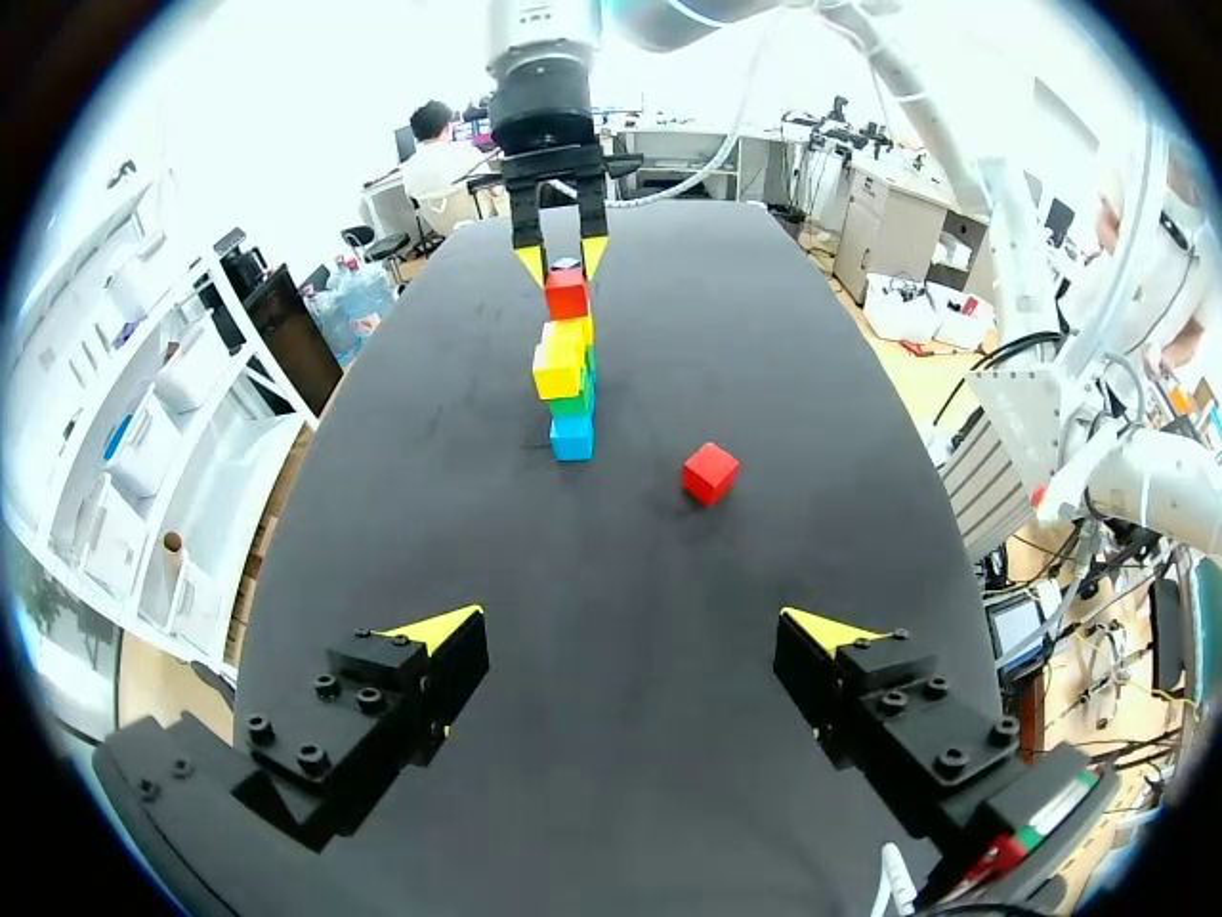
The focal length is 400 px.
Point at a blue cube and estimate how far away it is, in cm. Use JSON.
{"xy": [569, 430], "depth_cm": 31.8}
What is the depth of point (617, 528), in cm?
29.9
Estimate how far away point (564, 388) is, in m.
0.289
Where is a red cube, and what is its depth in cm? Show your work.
Position in the image: (711, 472)
Edges: (689, 493), (728, 454)
Size in the image = √((728 - 689)² + (493 - 454)²) = 55 px
Actual size ≈ 4.2 cm
Depth = focal length · actual size / size in the image = 400 · 4.2 / 55 = 30.5 cm
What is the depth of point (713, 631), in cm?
24.9
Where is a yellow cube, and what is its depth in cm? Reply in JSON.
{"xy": [558, 367], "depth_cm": 27.8}
